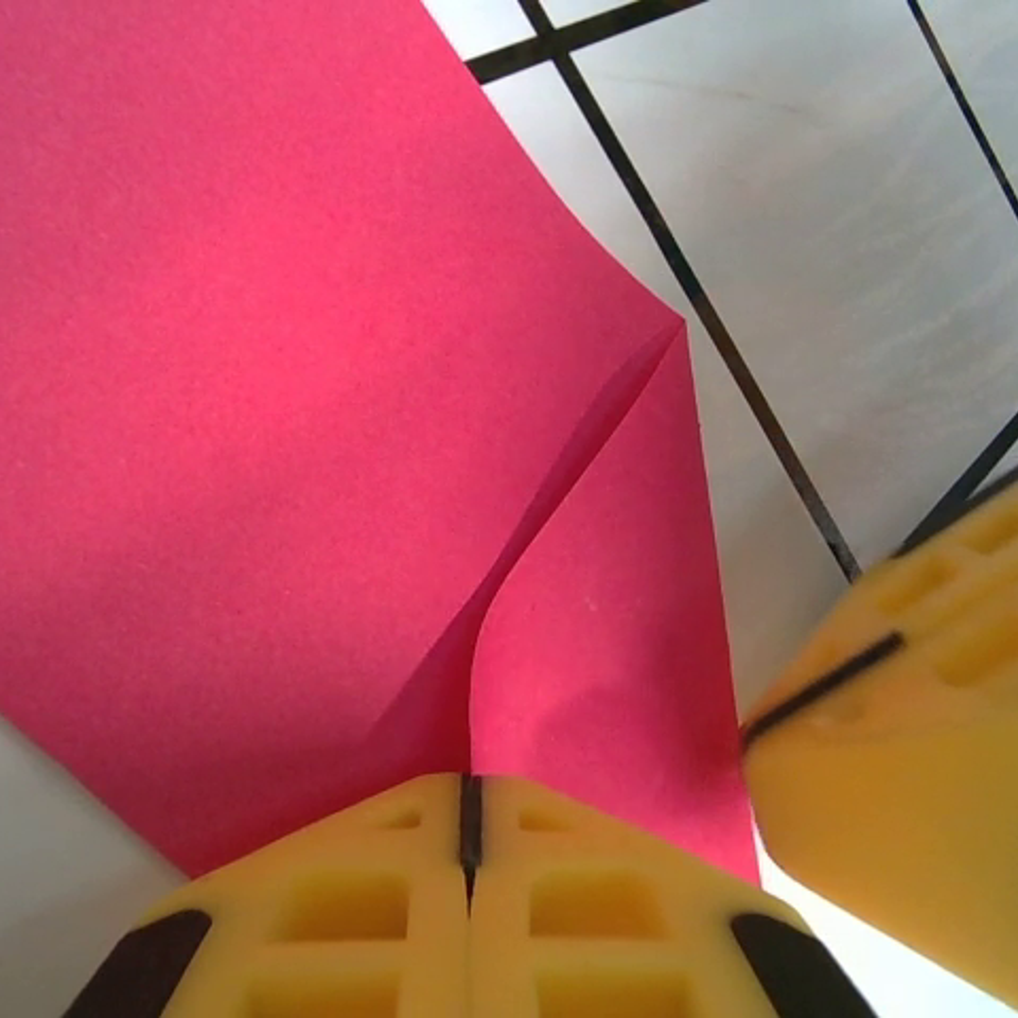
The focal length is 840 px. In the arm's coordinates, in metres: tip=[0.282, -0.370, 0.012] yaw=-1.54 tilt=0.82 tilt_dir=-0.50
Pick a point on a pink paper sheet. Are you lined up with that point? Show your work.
Pink paper sheet: at (219, 387)
Spot straight below the gripper: (453, 815)
Error right in the picture ≈ -0.031 m
Error up in the picture ≈ 0.047 m
Picture right, in the arm's axes = (cos(yaw), sin(yaw)) = (cos(-1.54), sin(-1.54)) = (0.031, -1.000)
Picture up, in the arm's axes = (-sin(yaw), cos(yaw)) = (1.000, 0.031)
Move = error right × picture right + error up × picture up = -0.031 × (0.031, -1.000) + 0.047 × (1.000, 0.031) = (0.046, 0.032) m
Target = tip + move = (0.282, -0.370) + (0.046, 0.032) = (0.328, -0.338) m
Distance to move = √(0.046² + 0.032²) = 0.056 m
Lined up (within 0.02 m)? 0.056 ≥ 0.02, so no
